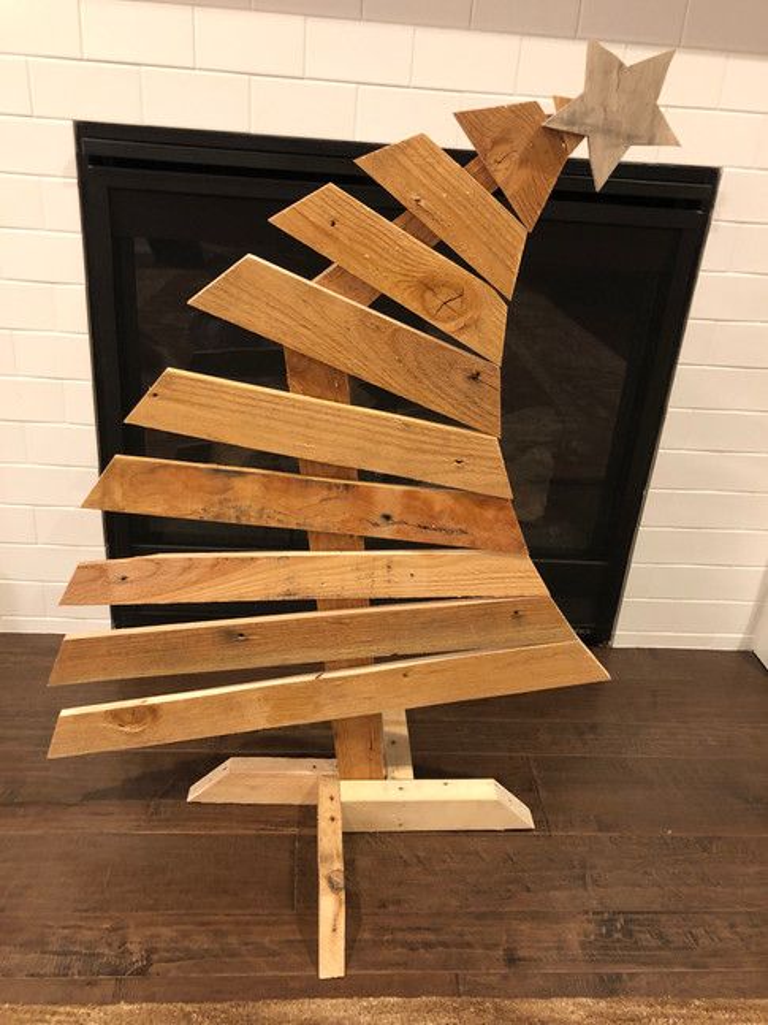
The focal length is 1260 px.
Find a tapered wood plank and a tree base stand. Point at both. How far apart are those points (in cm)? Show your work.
Tapered wood plank: at (320, 699), depth ≈ 169.6 cm
Tree base stand: at (361, 811), depth ≈ 180.1 cm
Gap in the image plane ≈ 18.5 cm
Depth gap = 180.1 − 169.6 = 10.5 cm
Total distance = √(gap in the image plane² + depth gap²) = √(18.5² + 10.5²) = 21.3 cm
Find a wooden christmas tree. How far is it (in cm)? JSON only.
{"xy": [317, 425], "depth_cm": 155.9}
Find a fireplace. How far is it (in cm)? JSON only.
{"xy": [547, 365], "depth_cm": 210.0}
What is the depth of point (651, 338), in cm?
205.2
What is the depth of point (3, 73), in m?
1.799
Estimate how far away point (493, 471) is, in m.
1.624
